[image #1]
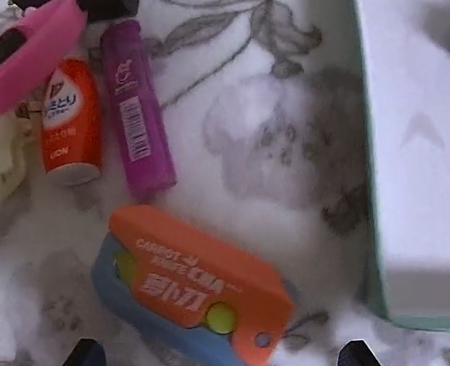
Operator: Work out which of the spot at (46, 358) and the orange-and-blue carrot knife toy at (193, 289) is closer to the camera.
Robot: Closer: the orange-and-blue carrot knife toy at (193, 289)
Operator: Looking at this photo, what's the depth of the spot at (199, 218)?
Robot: The camera is 14.1 cm from the spot at (199, 218).
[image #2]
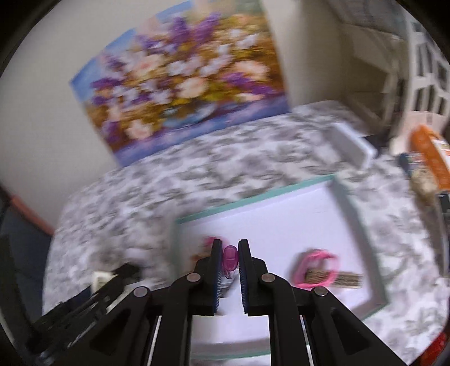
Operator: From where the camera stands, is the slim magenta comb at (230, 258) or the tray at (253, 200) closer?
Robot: That would be the slim magenta comb.
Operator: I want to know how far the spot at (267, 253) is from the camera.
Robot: Approximately 24.7 cm.
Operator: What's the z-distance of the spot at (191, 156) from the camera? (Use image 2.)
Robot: The camera is 43.3 cm from the spot at (191, 156).
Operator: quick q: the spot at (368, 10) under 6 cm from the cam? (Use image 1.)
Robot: no
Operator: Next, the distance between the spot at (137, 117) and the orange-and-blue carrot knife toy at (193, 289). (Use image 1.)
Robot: They're about 7.0 cm apart.
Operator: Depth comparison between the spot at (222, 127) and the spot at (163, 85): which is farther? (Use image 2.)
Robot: The spot at (222, 127) is more distant.
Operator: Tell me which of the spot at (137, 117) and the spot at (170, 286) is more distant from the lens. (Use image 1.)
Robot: The spot at (137, 117), it's more distant.
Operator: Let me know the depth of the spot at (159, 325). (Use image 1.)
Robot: Close to 11.7 cm.
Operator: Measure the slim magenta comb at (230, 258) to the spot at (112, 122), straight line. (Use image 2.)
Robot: 54.5 cm or so.
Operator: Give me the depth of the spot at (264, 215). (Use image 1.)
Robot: It's roughly 13.7 cm from the lens.
